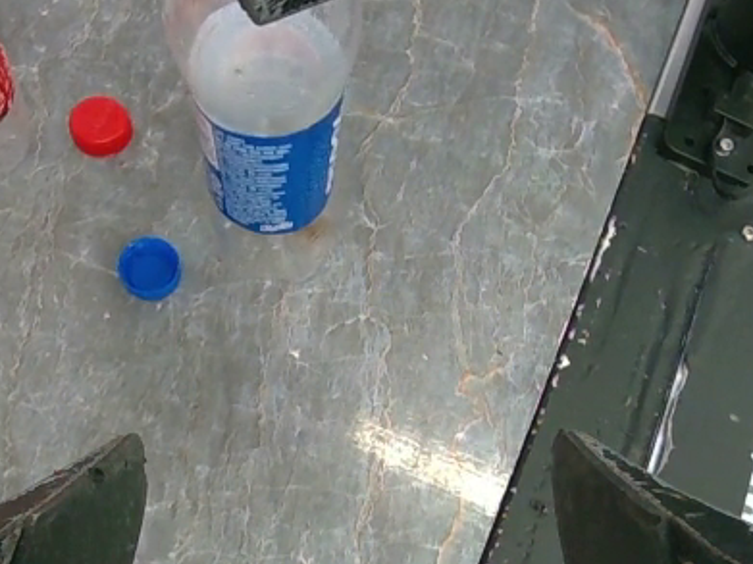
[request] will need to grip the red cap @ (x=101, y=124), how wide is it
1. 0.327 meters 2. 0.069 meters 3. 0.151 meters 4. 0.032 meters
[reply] 4.
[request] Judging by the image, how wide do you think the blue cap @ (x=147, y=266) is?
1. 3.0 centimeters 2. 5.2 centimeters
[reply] 1.
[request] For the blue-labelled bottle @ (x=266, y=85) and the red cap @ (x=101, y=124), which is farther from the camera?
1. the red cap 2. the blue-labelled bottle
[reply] 1.
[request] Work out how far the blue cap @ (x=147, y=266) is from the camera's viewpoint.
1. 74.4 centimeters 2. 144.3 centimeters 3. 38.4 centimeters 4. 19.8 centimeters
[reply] 3.
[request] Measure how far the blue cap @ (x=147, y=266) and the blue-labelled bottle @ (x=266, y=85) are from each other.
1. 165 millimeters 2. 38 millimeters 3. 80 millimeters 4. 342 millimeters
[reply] 1.
